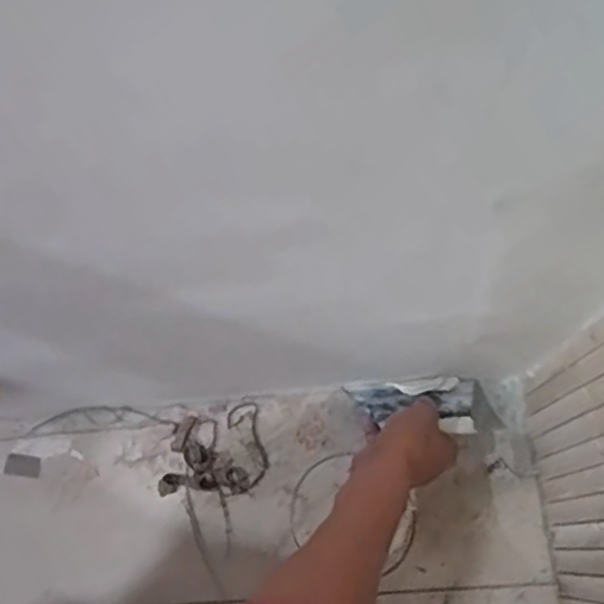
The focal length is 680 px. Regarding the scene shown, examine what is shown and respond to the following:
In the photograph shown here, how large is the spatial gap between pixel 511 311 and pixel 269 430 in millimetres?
304

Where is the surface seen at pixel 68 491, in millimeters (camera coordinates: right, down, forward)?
(-244, 198, 700)

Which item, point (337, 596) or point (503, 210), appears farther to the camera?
point (337, 596)

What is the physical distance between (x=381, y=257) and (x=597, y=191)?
4.77 inches

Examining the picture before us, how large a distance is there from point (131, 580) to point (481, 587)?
346mm

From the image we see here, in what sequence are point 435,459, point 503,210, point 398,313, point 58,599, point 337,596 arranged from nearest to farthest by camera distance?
point 503,210 < point 337,596 < point 398,313 < point 435,459 < point 58,599

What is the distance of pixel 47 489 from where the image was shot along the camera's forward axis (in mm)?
701

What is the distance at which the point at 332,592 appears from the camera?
42.3 centimetres

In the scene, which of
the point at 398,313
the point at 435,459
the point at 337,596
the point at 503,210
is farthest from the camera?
the point at 435,459

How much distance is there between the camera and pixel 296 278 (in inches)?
16.96

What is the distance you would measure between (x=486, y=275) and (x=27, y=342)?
333mm

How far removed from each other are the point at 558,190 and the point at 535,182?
0.044 feet

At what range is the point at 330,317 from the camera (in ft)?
1.639

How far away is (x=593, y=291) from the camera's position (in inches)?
19.27

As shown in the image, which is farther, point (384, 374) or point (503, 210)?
point (384, 374)

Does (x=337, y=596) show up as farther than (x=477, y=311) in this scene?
No

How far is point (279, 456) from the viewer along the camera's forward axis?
706 mm

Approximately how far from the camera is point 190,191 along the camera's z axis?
35.3cm

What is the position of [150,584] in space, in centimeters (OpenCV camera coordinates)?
(-15.0, 28.0, 66.2)

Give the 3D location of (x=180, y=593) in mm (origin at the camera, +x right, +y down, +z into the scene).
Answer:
(-119, 286, 655)

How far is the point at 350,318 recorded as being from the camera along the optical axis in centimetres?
50.7

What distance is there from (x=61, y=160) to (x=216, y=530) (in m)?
0.463

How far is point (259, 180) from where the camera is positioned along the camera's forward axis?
35.2cm
